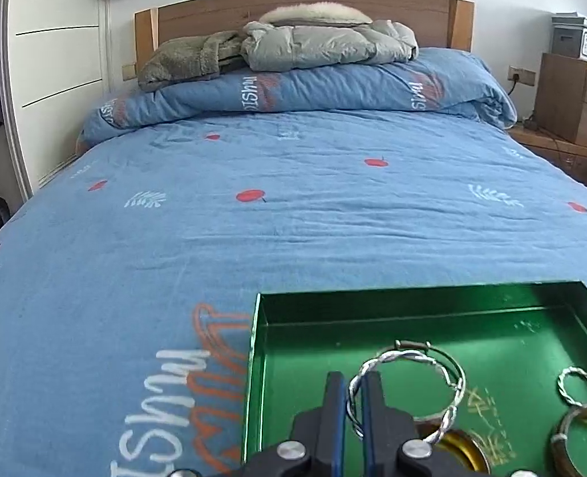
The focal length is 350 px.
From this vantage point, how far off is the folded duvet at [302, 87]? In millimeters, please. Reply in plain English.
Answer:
About 1063 millimeters.
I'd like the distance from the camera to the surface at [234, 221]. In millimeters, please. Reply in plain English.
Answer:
Depth: 446 millimeters.
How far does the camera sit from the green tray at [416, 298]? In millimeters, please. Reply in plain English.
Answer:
Maybe 263 millimeters.
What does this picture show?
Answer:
A dark gripper is over a shiny green tray holding several ring-shaped items, with a bed covered in blue bedding behind it.
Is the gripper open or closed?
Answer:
The gripper is nearly closed, with only a narrow gap between its fingers.
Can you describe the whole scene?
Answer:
A shiny green tray with silver twisted rings and other round bands sits in front of a large bed, and a gripper's two dark fingers reach over it. The bed has blue bedding with red and white designs, and thick grey and brownish items are piled near the wooden headboard. There is a white cabinet on the left and brown wooden furniture on the right.
